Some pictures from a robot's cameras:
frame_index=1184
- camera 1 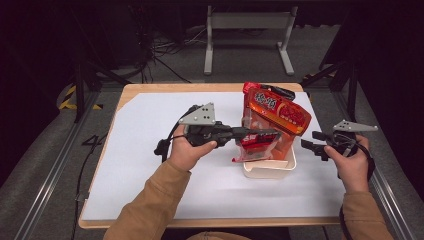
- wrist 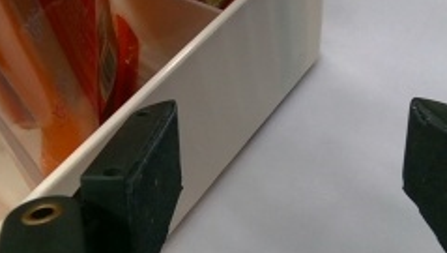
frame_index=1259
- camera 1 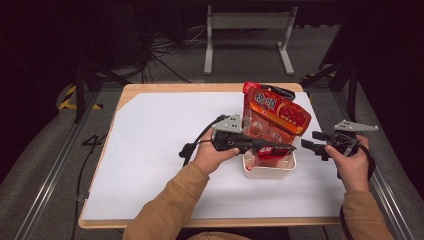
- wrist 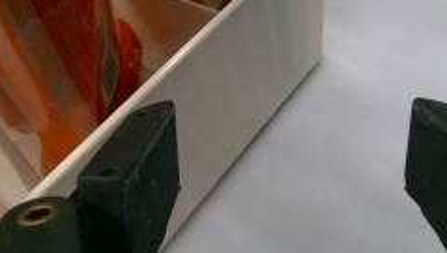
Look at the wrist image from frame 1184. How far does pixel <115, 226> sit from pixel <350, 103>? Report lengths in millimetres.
177
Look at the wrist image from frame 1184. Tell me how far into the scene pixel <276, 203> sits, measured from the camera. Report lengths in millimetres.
197
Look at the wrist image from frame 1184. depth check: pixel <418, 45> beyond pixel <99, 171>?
yes
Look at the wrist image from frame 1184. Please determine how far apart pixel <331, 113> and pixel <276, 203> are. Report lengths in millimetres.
60
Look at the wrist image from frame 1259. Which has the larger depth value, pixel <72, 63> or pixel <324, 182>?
pixel <324, 182>
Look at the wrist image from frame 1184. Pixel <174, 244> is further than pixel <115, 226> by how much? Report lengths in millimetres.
125
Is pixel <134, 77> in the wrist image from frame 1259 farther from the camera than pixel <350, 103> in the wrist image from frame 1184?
yes
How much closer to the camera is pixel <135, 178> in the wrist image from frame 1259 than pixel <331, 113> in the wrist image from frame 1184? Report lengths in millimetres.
147
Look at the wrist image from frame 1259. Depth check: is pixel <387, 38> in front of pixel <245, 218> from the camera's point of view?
no
